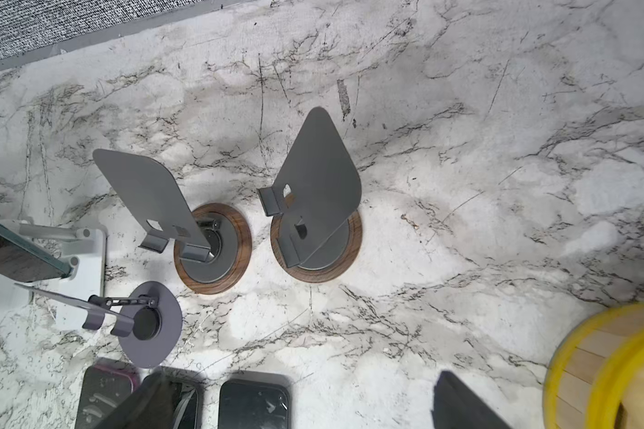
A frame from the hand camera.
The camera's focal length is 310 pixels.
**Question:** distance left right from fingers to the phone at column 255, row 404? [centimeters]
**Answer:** 4.5 cm to the left

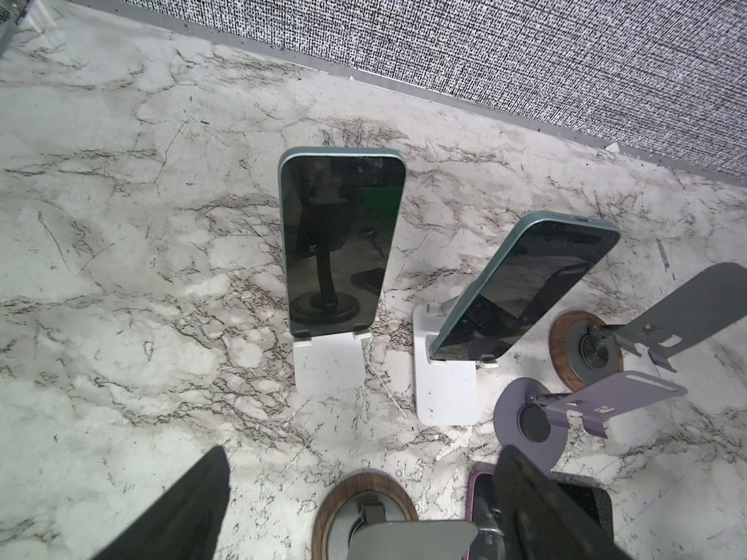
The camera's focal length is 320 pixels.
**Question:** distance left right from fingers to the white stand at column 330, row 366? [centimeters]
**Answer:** 2.5 cm to the left

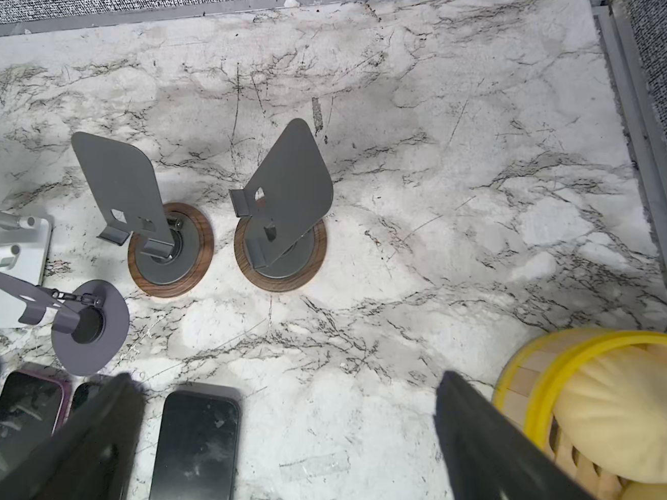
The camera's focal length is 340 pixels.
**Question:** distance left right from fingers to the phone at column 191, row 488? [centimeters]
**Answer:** 8.1 cm to the left

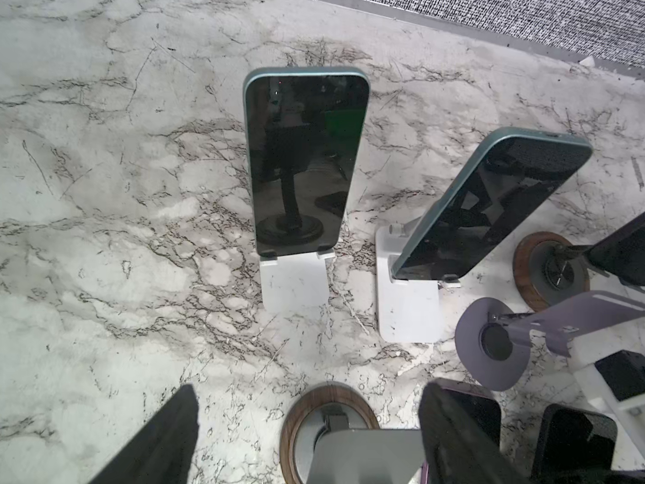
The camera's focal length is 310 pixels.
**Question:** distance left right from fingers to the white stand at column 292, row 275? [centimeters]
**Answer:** 1.1 cm to the left

